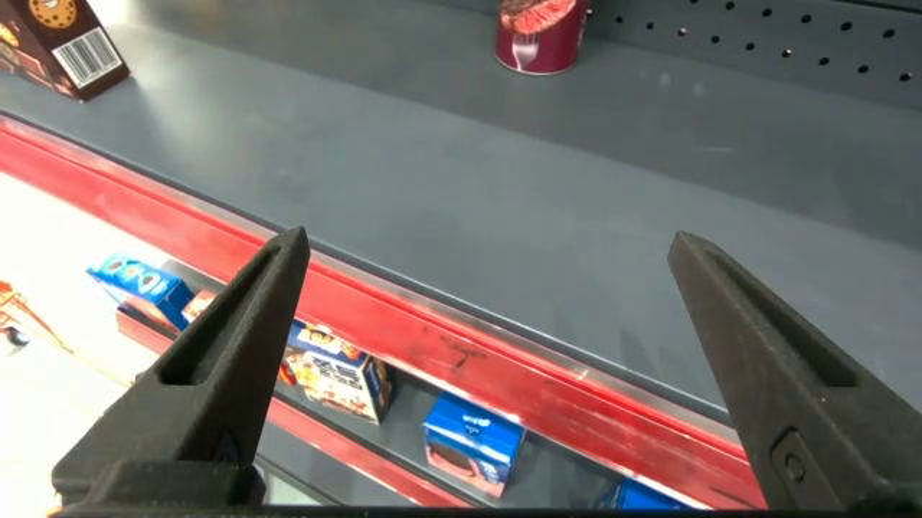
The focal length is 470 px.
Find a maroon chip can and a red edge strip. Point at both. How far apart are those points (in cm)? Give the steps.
Maroon chip can: pixel (539, 33), depth ≈ 34.4 cm
Red edge strip: pixel (631, 438), depth ≈ 20.6 cm
Difference across the image ≈ 24.5 cm
Depth difference = 34.4 - 20.6 = 13.8 cm
Total distance = √(difference across the image² + depth difference²) = √(24.5² + 13.8²) = 28.1 cm
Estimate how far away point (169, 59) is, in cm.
37.5
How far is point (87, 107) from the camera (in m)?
0.336
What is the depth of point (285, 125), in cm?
32.3
